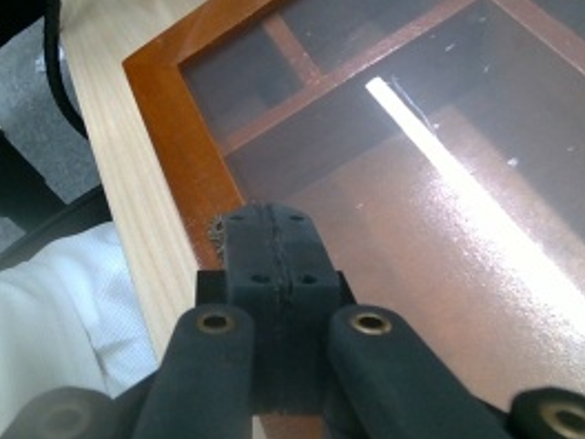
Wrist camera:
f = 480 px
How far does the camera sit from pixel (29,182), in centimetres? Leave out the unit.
47.9

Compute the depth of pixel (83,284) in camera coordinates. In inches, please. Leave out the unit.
13.6

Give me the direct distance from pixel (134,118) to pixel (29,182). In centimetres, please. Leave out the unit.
26.7

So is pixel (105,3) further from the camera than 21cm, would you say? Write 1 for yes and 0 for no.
1

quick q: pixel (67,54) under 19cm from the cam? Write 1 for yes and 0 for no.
0

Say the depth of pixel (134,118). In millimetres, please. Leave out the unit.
287

